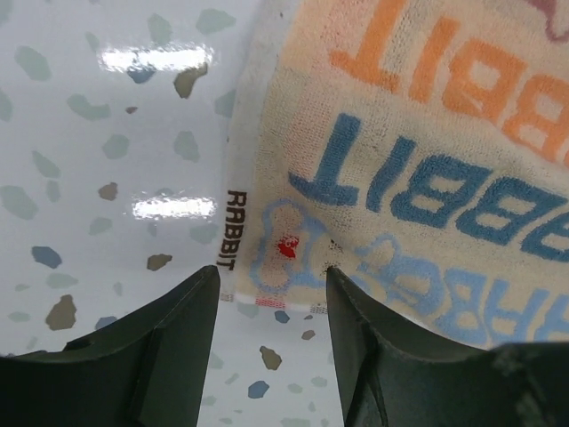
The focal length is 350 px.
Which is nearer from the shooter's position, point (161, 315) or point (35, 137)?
point (161, 315)

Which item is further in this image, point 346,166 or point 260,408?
point 260,408

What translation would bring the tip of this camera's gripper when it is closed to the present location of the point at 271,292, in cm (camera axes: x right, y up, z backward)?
(-0.2, -1.9, -4.9)

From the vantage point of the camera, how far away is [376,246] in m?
0.183

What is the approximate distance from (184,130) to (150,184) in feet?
0.109

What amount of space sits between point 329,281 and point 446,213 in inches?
3.24

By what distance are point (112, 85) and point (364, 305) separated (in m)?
0.148

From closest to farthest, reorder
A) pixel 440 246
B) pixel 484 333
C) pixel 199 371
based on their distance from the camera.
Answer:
pixel 199 371 → pixel 440 246 → pixel 484 333

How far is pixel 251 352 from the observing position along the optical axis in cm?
21.1

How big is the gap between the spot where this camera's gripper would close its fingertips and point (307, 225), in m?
0.044

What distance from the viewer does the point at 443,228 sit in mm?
183

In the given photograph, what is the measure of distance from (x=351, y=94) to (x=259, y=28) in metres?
0.052

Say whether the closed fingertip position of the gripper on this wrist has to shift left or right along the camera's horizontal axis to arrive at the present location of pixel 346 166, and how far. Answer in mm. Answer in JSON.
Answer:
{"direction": "right", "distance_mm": 36}

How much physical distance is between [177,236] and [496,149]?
0.165 metres

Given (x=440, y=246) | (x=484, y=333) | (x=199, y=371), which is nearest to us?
(x=199, y=371)

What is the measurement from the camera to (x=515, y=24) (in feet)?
0.520

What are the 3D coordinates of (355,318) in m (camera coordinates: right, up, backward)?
(0.017, -0.026, -0.090)

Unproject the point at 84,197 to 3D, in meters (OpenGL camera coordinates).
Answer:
(-0.105, 0.009, -0.176)

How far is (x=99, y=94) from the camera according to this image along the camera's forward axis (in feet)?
0.528

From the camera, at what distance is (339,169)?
17.1 cm

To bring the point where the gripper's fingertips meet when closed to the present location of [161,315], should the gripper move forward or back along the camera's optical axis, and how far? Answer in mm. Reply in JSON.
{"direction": "back", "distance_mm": 56}

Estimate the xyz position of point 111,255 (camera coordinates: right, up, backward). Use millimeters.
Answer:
(-97, -21, -187)

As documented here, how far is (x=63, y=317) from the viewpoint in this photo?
0.198 metres

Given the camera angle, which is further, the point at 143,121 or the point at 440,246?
the point at 440,246

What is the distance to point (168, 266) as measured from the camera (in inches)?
7.50

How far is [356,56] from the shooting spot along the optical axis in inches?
6.29

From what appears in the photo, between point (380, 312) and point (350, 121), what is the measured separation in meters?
0.099
